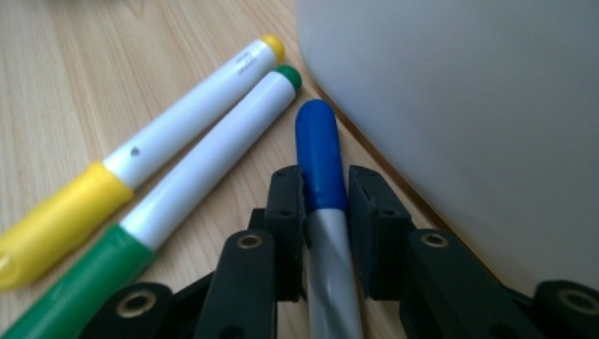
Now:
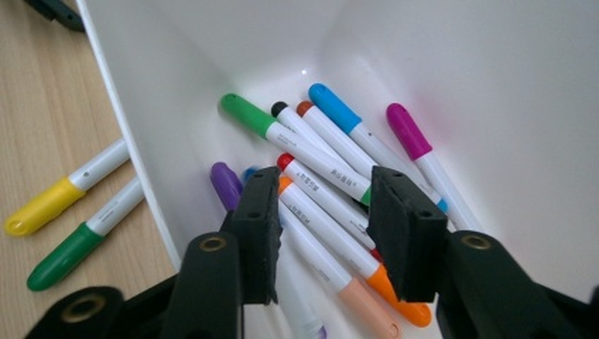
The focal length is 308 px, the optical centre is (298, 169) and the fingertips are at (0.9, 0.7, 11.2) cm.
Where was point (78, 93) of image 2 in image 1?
[113, 56]
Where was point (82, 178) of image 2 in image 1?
[129, 160]
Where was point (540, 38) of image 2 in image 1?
out of view
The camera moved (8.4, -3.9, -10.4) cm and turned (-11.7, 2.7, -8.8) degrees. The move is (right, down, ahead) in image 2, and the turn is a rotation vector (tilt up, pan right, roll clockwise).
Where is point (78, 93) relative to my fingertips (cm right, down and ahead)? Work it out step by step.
Same point in image 1: (113, 56)
Lens distortion: small
Corrected for the turn = (113, 56) rotated by (11.7, -2.7, 8.8) degrees = (97, -61)
Parallax in y = -61 − 93 = -154 px
Pixels from centre = -61 − 169 = -230 px
Depth = (focal length × move down − pixels from centre × move ahead) ÷ parallax = (308 × (-3.9) − (-230) × (-10.4)) ÷ (-154) = (-1201.2 − 2392) ÷ (-154) = -3593.2 ÷ (-154) = 23.3 cm
Right of the camera ≈ -16.9 cm
Down from the camera ≈ -5.8 cm
From the fingertips = (right, down, depth) − fingertips = (-16.9, -5.8, 23.3) − (0.9, 0.7, 11.2) = (-17.8, -6.5, 12.1) cm
Between the fingers? no
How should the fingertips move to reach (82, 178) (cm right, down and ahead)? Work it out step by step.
Same point in image 1: (129, 160)
Lens distortion: small
Corrected for the turn = (129, 160) rotated by (11.7, -2.7, 8.8) degrees = (112, 66)
Parallax in y = 66 − 178 = -112 px
Pixels from centre = 66 − 169 = -103 px
Depth = (focal length × move down − pixels from centre × move ahead) ÷ parallax = (308 × (-3.9) − (-103) × (-10.4)) ÷ (-112) = (-1201.2 − 1071.2) ÷ (-112) = -2272.4 ÷ (-112) = 20.3 cm
Right of the camera ≈ -14.4 cm
Down from the camera ≈ 0.6 cm
From the fingertips = (right, down, depth) − fingertips = (-14.4, 0.6, 20.3) − (0.9, 0.7, 11.2) = (-15.3, -0.1, 9.1) cm
Between the fingers? no
